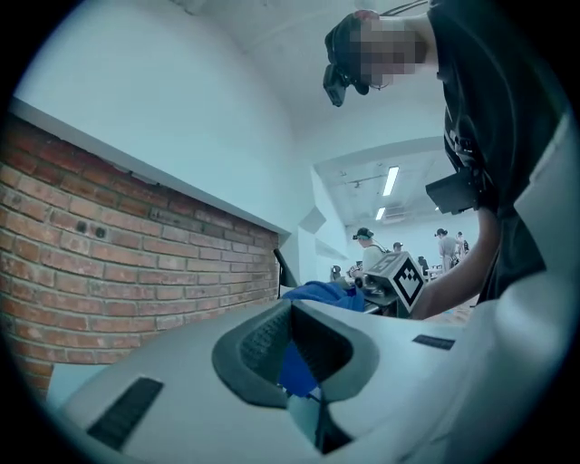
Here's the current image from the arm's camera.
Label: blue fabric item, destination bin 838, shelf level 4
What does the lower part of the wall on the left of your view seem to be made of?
It seems to be made of reddish-brown bricks.
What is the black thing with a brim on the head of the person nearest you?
A cap
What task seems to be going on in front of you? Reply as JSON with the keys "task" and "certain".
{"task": "a person wearing head-mounted gear is handling a device with a black-and-white marker near some blue fabric", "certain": false}
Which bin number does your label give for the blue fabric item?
Bin 838
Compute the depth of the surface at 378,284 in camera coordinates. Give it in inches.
Approx. 6.9 in.
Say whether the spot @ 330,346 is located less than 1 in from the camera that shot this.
No.
